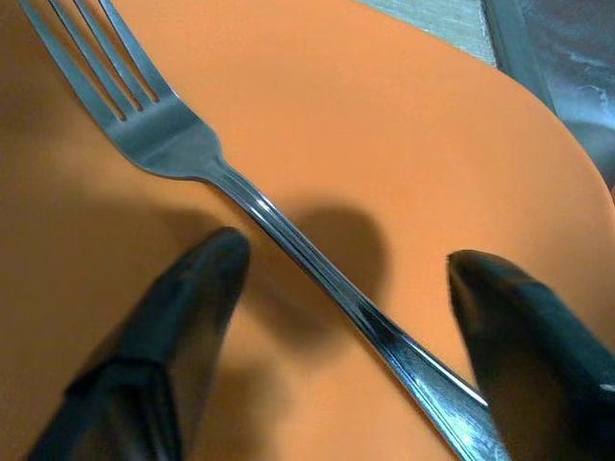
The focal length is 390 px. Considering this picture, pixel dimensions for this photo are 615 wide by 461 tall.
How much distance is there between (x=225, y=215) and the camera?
0.374 ft

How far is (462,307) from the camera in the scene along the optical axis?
0.094 metres

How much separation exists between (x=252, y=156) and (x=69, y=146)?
0.052 metres

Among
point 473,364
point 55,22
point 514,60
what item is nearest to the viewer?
point 473,364

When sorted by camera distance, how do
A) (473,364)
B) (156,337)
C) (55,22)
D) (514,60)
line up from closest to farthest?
(156,337), (473,364), (55,22), (514,60)

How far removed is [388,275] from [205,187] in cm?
6.1

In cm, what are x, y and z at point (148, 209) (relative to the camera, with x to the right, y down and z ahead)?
(-4.6, -0.6, 11.0)

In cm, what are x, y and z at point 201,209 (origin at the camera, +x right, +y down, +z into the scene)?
(-3.2, -0.6, 11.3)

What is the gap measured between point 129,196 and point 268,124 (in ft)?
0.160

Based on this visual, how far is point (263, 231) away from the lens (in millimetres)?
115

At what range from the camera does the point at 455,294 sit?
0.096 m

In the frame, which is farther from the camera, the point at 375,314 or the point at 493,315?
the point at 375,314

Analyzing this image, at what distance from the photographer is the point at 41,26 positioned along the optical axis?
11.7cm

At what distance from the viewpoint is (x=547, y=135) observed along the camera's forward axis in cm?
15.4

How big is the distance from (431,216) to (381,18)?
0.082 meters

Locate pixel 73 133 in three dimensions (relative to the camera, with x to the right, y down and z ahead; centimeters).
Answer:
(-6.9, -2.8, 11.2)

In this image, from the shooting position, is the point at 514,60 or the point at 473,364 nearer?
the point at 473,364

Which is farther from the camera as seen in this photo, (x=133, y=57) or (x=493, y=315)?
(x=133, y=57)

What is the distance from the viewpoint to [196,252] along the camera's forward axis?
0.086 m

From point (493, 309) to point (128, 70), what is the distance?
0.398 ft

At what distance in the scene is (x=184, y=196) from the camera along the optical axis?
11.3 cm

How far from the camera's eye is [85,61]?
11.7 cm

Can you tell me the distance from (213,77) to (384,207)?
7.1cm
